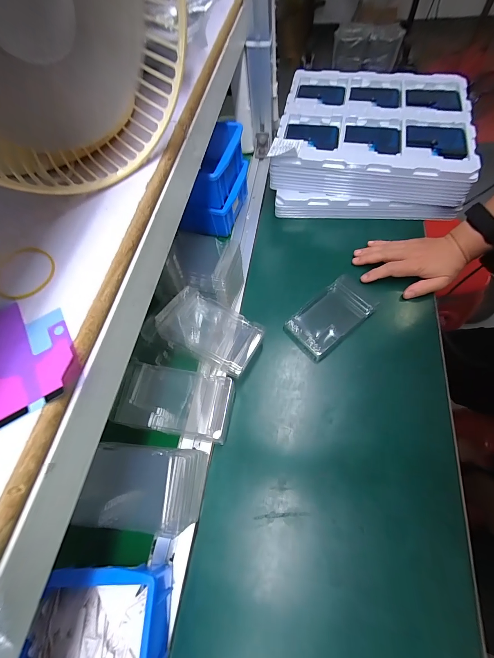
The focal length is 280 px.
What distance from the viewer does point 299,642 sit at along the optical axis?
0.261 m

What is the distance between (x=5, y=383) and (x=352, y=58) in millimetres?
2669

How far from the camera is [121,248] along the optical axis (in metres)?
0.209

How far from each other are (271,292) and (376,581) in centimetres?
68.0

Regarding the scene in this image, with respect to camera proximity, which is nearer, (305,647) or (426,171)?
(305,647)

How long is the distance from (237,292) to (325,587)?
1.242ft

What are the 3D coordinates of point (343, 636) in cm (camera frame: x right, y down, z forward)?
(9.6, 30.3, 26.2)

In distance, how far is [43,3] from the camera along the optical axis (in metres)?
0.167

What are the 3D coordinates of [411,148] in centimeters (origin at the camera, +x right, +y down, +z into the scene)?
(27.1, -29.5, 45.3)

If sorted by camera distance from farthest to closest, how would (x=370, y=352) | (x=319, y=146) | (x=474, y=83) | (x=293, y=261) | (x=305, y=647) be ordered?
(x=474, y=83), (x=293, y=261), (x=319, y=146), (x=370, y=352), (x=305, y=647)

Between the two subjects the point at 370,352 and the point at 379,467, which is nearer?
the point at 379,467

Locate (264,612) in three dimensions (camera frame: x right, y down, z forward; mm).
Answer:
(18, 285, 271)

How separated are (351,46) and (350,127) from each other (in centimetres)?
203.9

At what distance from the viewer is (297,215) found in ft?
1.705

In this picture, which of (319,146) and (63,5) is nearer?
(63,5)

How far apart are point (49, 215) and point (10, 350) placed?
11.6 centimetres

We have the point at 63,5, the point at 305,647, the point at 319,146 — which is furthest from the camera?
the point at 319,146

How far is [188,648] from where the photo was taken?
263mm

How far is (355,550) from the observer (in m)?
0.285

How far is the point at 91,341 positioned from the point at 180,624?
305 mm

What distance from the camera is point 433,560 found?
10.70 inches

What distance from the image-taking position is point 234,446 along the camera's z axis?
341 millimetres

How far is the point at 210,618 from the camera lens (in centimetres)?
27.5
